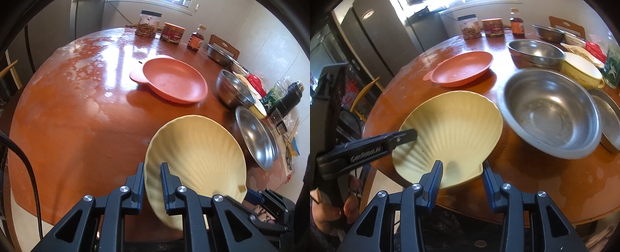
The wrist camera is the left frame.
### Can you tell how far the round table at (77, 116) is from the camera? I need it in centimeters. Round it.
14

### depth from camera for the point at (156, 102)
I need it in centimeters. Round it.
19

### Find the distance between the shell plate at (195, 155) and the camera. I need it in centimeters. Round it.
15

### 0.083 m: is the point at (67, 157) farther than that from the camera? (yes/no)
Yes

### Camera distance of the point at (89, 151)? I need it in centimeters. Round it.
12

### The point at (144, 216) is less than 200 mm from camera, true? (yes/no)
Yes

